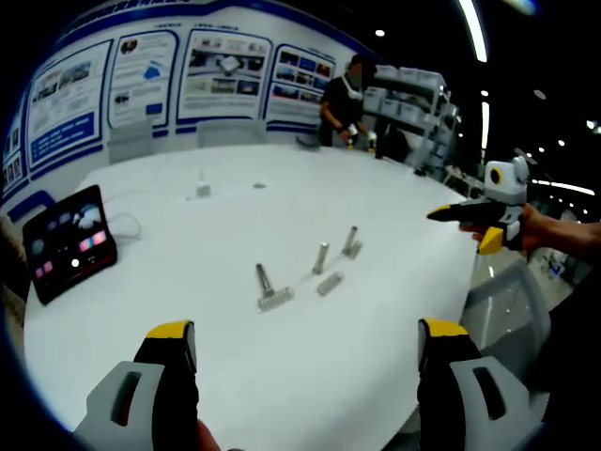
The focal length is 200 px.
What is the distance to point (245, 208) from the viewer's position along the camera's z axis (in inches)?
17.73

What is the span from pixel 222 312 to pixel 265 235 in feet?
0.602

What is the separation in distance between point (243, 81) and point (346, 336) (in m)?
2.329

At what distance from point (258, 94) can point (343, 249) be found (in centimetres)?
221.2

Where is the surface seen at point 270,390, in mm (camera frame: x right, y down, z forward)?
(-35, 168, 158)

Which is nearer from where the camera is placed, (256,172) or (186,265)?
(186,265)

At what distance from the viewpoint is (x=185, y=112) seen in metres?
1.461

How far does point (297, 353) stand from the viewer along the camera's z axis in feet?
0.659

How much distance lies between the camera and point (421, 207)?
2.350ft

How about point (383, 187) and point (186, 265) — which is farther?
point (383, 187)

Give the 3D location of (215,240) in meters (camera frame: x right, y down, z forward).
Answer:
(-0.161, 0.017, 0.338)

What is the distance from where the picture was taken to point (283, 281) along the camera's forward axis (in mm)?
293

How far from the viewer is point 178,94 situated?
1300mm

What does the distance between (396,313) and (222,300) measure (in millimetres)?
261

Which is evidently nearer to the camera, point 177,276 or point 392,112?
point 177,276

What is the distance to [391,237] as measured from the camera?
1.515ft

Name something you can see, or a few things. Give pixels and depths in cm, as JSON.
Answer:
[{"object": "spring", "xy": [330, 283], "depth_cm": 29.7}]

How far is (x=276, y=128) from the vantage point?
2.241 meters
